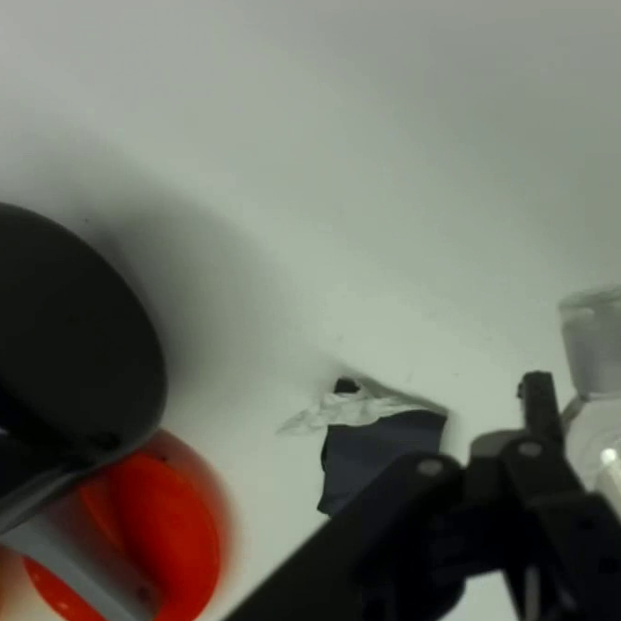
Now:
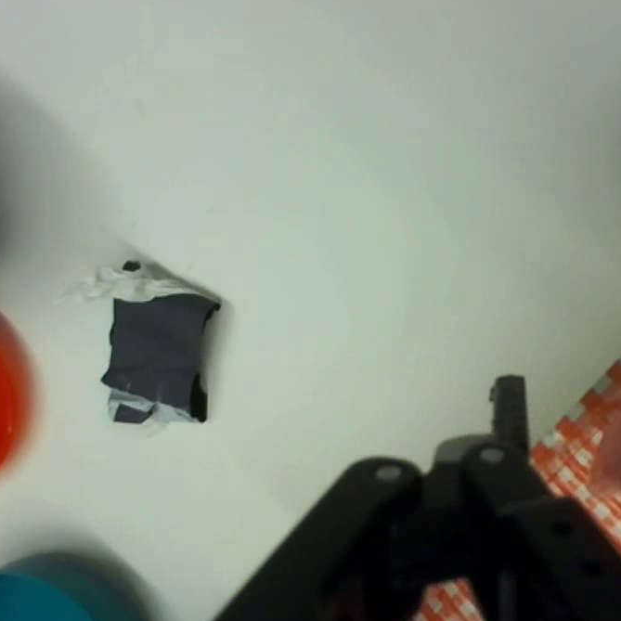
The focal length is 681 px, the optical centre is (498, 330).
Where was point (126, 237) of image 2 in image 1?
[333, 354]
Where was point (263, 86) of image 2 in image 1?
[485, 182]
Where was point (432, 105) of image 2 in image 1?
out of view
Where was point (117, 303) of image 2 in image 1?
[334, 428]
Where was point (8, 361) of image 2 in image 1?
[200, 497]
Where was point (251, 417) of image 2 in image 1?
hidden
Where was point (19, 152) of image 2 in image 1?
[198, 274]
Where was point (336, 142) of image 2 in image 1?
[574, 235]
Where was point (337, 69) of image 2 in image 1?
[571, 157]
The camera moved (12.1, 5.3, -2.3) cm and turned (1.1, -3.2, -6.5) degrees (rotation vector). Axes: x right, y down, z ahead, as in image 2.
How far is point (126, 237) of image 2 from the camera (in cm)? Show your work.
Same point in image 1: (333, 354)
Lens distortion: small
With the camera's turn undone = (333, 354) rotated by (-1.1, 3.2, 6.5) degrees = (370, 350)
Parallax in x = 370 - 126 = 244 px
Pixels from centre = 370 - 498 = -128 px
Depth = (focal length × move right - pixels from centre × move ahead) / parallax = (681 × 12.1 - (-128) × (-2.3)) / 244 = (8240.1 - 294.4) / 244 = 7945.7 / 244 = 32.6 cm
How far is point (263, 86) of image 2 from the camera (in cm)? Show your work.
Same point in image 1: (485, 182)
Lens distortion: small
With the camera's turn undone = (485, 182) rotated by (-1.1, 3.2, 6.5) degrees = (539, 197)
Parallax in x = 539 - 263 = 276 px
Pixels from centre = 539 - 498 = 41 px
Depth = (focal length × move right - pixels from centre × move ahead) / parallax = (681 × 12.1 - 41 × (-2.3)) / 276 = (8240.1 - (-94.3)) / 276 = 8334.4 / 276 = 30.2 cm
